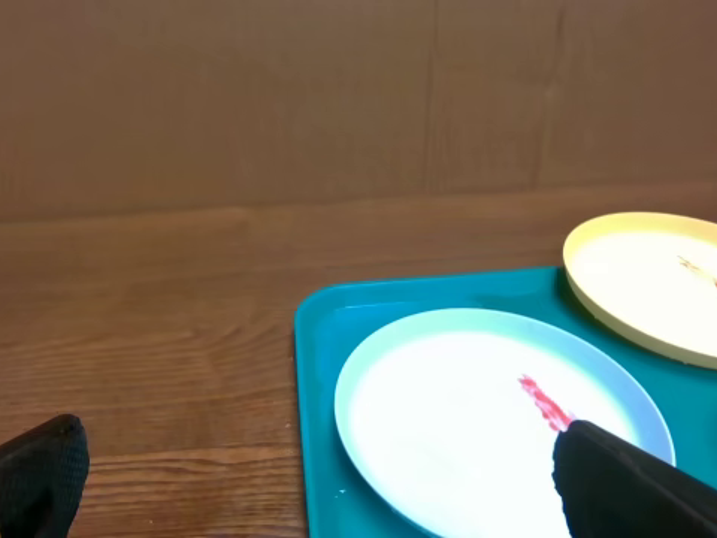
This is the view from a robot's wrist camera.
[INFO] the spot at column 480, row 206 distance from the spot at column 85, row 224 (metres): 0.476
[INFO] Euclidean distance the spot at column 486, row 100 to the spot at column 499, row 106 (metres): 0.019
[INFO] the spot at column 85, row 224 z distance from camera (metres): 0.565
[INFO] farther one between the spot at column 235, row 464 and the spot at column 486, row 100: spot at column 486, row 100
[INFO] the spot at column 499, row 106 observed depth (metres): 0.595
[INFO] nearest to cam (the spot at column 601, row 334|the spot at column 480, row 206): spot at column 601, row 334
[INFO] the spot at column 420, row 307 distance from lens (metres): 0.413
